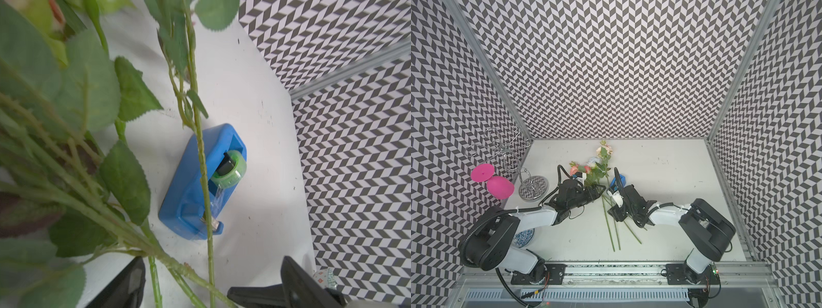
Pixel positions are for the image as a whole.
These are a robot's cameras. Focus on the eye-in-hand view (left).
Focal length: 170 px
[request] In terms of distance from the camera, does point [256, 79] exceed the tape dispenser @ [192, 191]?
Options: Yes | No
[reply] Yes
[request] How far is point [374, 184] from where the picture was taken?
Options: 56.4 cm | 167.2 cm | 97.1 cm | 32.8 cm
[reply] 56.4 cm
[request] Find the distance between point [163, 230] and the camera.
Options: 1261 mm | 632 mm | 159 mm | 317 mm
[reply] 159 mm
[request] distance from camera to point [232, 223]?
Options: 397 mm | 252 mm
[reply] 252 mm
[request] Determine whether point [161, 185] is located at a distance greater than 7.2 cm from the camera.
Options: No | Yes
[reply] Yes
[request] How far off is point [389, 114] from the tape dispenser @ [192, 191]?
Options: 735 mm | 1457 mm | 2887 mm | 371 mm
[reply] 735 mm
